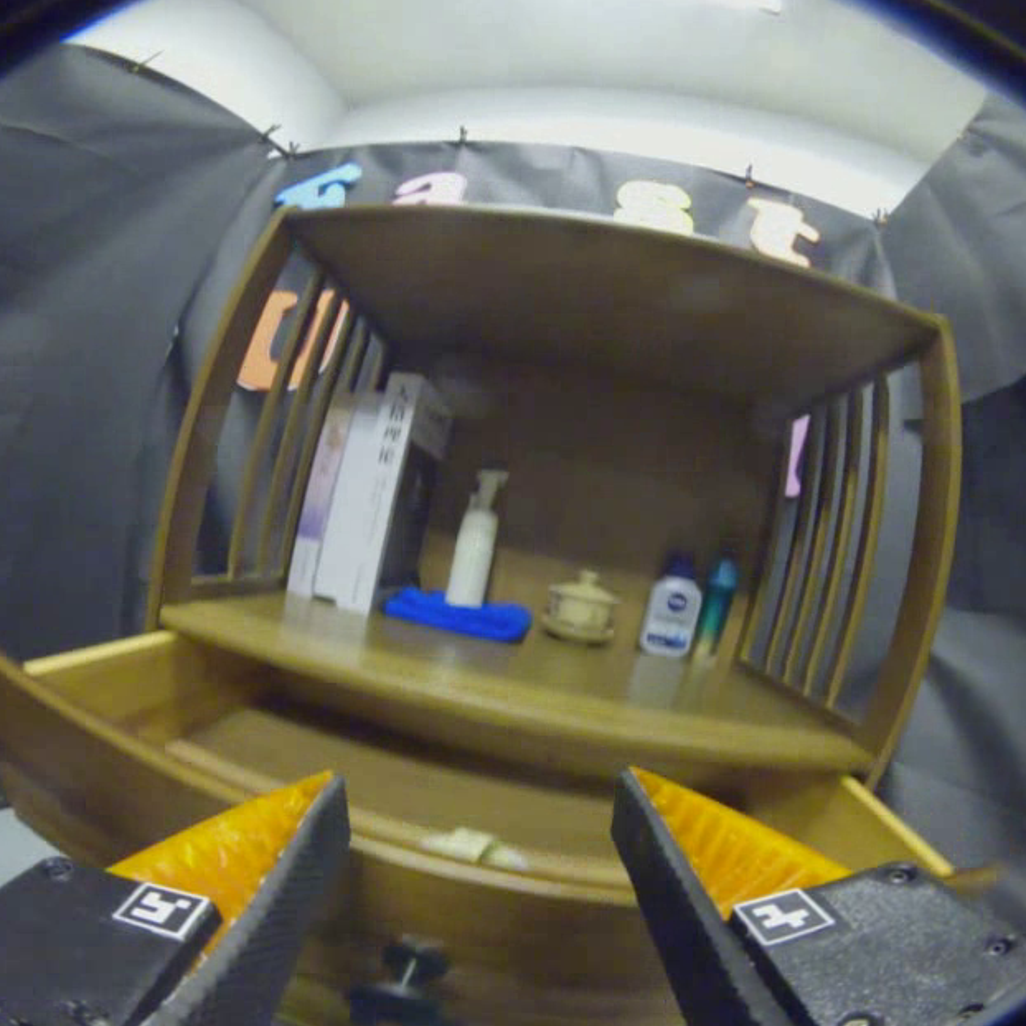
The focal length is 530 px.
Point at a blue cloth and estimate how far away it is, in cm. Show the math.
Position in the image: (500, 624)
Opposite edges: (387, 602), (528, 626)
Span in pixels = √((528 - 387)² + (626 - 602)²) = 143 px
Real span ≈ 14.3 cm
Distance = focal length × real span / span in pixels = 530 × 14.3 / 143 = 53.0 cm
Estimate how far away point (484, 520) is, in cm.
61.7
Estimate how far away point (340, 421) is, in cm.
51.0
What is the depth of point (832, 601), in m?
0.422
